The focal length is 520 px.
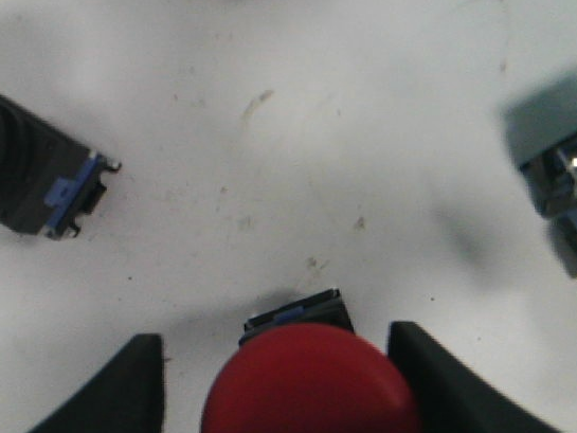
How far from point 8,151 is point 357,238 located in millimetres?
108

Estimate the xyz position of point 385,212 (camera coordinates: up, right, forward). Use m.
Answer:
(0.001, 0.033, 0.175)

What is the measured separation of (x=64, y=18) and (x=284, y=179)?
0.10 meters

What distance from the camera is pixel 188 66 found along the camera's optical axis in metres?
0.18

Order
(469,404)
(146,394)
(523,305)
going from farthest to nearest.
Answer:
(523,305)
(146,394)
(469,404)

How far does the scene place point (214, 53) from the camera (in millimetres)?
183

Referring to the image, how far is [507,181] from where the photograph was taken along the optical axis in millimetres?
174

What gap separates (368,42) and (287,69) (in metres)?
0.03

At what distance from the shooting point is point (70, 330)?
0.18 m

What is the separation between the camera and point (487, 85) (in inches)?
6.85

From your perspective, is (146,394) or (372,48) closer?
(146,394)

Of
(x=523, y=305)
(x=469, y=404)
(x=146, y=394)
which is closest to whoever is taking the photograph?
(x=469, y=404)

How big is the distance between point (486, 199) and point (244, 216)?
3.20 inches

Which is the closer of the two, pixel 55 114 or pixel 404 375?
pixel 404 375

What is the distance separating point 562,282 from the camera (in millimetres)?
172

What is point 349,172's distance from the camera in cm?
17.7

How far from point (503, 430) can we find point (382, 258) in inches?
3.83

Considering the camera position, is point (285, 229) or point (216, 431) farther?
point (285, 229)

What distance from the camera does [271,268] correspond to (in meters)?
0.18

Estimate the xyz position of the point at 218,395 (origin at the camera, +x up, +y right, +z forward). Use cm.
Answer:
(-3.2, -1.3, 9.6)

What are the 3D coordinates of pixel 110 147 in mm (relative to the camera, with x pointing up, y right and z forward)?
(24, -63, 184)

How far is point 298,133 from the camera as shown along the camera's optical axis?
0.18 meters

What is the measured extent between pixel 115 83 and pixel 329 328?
0.13 meters
